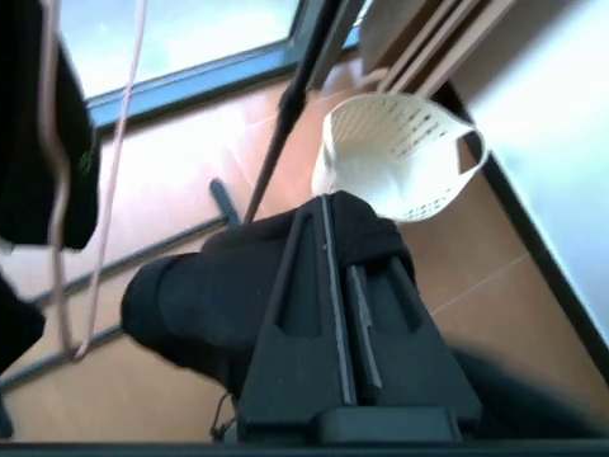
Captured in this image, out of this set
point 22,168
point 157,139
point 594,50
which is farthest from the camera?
point 157,139

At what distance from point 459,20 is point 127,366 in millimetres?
1173

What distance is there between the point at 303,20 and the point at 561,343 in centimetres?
137.6

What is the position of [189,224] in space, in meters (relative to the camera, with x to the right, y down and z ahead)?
(-0.341, -0.014, 1.220)

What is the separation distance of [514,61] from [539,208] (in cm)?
47.2

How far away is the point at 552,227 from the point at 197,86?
1.23m

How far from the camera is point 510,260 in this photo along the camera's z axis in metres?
1.43

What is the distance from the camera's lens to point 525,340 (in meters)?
1.36

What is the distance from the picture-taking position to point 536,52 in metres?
1.11

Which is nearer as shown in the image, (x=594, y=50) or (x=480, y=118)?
(x=594, y=50)

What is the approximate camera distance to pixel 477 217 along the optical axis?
1441mm

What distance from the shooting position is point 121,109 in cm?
122.8

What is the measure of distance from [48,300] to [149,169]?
0.45 meters

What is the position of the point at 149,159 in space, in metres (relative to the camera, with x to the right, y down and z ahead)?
(-0.472, -0.211, 1.245)

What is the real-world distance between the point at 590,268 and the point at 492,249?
285 mm

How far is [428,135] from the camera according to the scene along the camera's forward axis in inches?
45.56

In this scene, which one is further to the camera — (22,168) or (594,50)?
(594,50)

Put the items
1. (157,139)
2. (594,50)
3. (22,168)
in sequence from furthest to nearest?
(157,139) → (594,50) → (22,168)

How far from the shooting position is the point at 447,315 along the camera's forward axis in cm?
132.3

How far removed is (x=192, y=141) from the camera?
4.231ft

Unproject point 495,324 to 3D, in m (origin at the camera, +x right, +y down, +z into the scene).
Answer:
(0.626, 0.314, 1.350)

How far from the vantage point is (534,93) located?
1.17 meters
